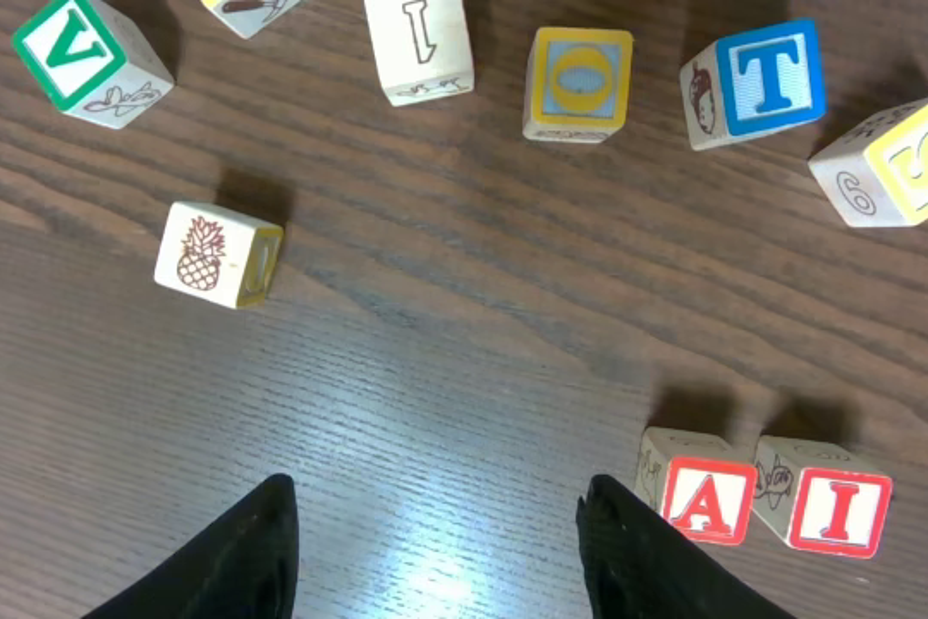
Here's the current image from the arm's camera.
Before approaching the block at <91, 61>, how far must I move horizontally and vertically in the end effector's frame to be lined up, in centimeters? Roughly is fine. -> left by 11 centimeters and up by 7 centimeters
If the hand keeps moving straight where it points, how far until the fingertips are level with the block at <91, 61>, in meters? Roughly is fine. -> 0.13 meters
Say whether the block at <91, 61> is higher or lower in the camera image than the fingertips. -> higher
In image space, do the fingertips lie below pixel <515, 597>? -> no
